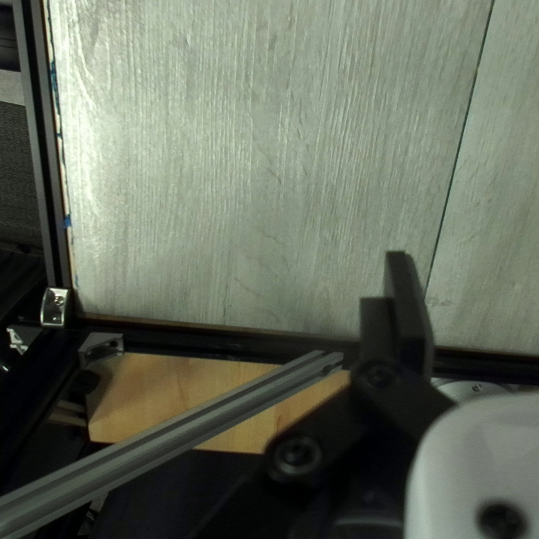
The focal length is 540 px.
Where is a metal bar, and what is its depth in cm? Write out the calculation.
Position in the image: (112, 459)
Edge pixels: (142, 432), (158, 465)
Size in the image = √((158 - 142)² + (465 - 432)²) = 37 px
Actual size ≈ 2.5 cm
Distance from the camera = focal length · actual size / size in the image = 540 · 2.5 / 37 = 36.5 cm
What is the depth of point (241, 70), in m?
0.393
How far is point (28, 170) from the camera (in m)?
1.346
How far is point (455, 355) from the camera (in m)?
0.519
